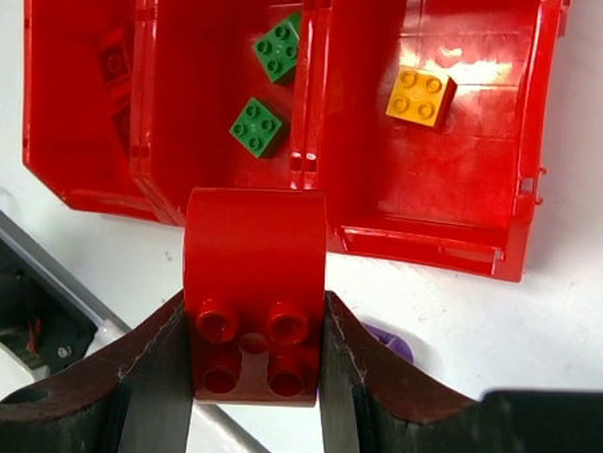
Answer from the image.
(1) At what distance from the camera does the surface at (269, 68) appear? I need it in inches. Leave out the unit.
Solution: 14.4
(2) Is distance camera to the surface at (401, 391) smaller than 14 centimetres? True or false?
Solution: True.
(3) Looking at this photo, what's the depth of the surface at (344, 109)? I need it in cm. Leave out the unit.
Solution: 31.1
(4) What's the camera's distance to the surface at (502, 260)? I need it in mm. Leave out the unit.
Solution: 288
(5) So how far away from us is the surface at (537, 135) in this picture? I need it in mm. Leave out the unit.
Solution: 251
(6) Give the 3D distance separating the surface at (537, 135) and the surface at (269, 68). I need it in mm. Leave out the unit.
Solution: 188
